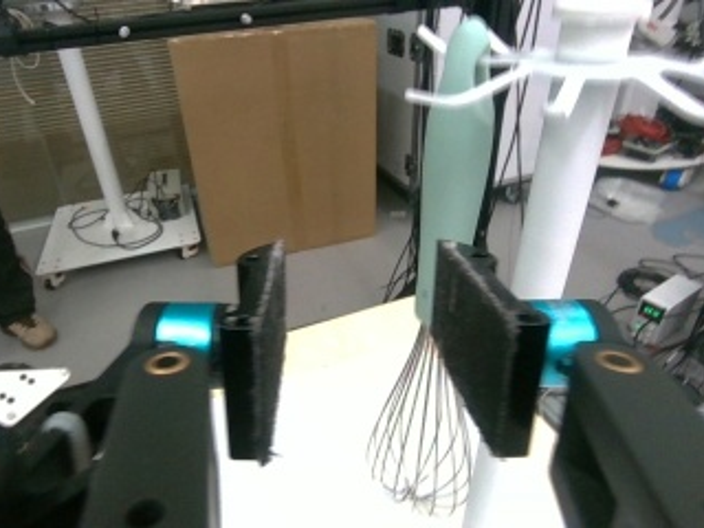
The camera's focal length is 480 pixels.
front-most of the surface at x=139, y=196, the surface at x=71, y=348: The surface at x=71, y=348
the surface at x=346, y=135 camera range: 1.9 m
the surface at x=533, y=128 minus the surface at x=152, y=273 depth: 0.4 m
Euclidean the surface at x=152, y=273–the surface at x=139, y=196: 0.6 m
